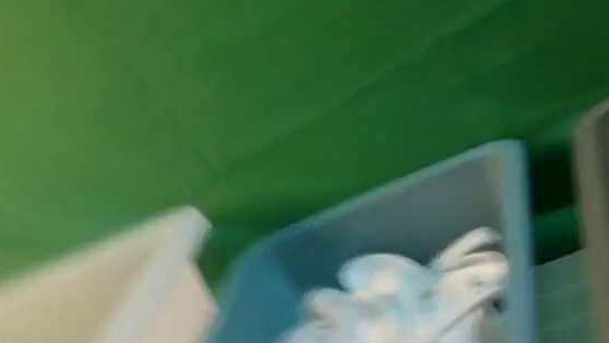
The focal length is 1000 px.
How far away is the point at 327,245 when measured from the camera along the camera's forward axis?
0.695 meters

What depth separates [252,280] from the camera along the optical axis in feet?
2.220

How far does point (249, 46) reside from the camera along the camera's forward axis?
0.682 m

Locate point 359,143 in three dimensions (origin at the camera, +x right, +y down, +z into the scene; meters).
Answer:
(0.038, -0.019, 0.703)

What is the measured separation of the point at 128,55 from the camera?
2.304ft

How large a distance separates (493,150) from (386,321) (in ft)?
0.448

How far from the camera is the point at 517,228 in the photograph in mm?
559

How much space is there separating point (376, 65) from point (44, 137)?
0.849 feet

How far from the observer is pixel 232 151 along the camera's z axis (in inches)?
28.53

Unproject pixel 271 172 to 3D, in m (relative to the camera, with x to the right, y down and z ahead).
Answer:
(-0.024, 0.001, 0.728)

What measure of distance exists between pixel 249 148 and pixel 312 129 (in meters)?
0.050

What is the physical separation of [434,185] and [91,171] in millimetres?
265

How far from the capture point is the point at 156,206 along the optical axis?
761 millimetres

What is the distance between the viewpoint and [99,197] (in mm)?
767

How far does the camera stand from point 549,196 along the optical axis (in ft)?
2.273

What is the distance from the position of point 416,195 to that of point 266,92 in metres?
0.127

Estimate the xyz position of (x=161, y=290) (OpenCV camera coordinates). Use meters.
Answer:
(-0.095, 0.080, 0.661)

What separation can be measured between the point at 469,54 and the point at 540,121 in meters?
0.067
